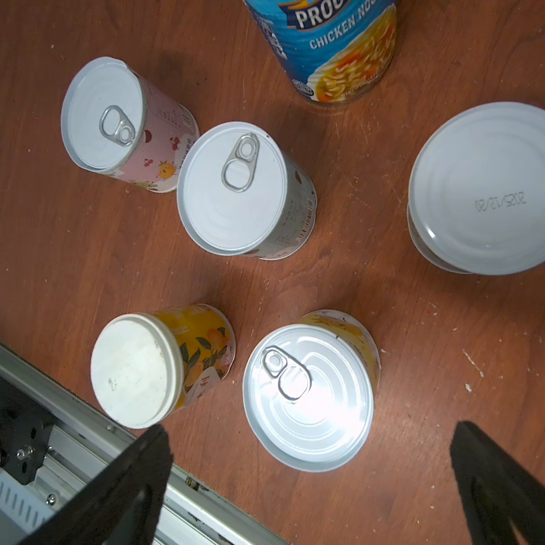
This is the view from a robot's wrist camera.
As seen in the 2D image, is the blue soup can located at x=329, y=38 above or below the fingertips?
above
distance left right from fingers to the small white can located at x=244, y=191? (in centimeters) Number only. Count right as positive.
-3.7
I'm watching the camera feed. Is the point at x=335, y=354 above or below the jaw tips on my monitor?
above
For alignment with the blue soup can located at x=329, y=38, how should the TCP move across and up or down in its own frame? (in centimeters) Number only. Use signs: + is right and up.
(1.3, 11.5)
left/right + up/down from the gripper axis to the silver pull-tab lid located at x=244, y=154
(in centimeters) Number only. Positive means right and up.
(-3.7, 6.1)
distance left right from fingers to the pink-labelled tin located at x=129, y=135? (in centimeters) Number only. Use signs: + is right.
-12.0
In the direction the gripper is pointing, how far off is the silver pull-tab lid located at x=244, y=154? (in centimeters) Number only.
13.1
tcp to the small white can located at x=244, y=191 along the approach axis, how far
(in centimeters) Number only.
12.1
